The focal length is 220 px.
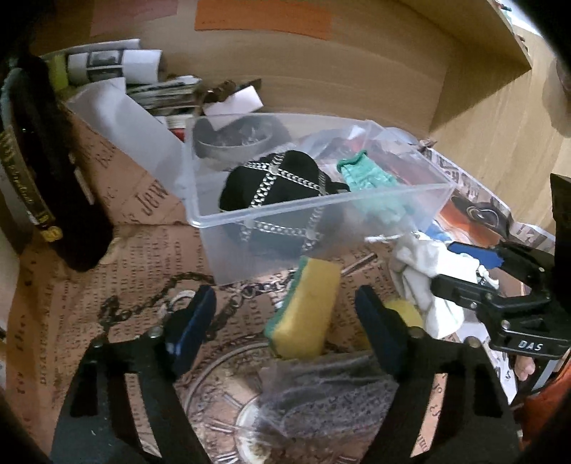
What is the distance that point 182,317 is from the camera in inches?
3.14

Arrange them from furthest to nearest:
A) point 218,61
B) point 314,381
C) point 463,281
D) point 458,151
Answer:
point 458,151 > point 218,61 > point 463,281 > point 314,381

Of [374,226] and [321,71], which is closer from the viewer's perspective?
[374,226]

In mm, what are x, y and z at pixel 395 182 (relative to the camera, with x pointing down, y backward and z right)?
(-57, -233, 132)

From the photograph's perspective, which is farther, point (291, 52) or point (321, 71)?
point (321, 71)

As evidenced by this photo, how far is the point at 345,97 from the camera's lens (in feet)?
1.106

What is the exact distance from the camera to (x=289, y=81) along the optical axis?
0.975ft

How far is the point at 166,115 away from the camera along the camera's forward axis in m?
0.188

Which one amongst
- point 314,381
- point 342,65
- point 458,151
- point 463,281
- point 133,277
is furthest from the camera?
point 458,151

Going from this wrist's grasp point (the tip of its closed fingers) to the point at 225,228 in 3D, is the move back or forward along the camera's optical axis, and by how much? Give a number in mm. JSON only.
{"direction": "back", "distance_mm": 22}

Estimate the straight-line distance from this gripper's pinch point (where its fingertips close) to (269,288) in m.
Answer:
0.034

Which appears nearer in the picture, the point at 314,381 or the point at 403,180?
the point at 314,381

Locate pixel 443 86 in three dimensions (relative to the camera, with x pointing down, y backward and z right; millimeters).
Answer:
(-341, -328, 375)

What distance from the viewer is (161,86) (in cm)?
16.8

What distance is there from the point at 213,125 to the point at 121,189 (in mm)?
121

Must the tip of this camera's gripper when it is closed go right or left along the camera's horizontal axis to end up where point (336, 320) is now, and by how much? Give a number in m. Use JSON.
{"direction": "right", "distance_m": 0.038}

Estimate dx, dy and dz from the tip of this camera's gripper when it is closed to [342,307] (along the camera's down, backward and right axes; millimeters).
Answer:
(25, -27, 44)

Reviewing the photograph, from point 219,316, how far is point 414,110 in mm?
530

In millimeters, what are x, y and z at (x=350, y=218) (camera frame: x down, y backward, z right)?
(-8, -149, 46)

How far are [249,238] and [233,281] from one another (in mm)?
51

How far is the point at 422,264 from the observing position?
0.133 meters

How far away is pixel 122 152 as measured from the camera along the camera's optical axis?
134 mm

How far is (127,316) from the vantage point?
12.3cm

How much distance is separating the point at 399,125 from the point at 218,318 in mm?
500

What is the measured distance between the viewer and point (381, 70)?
303 millimetres

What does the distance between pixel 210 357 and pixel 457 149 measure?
22.23 inches

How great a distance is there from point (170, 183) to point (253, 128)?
0.382ft
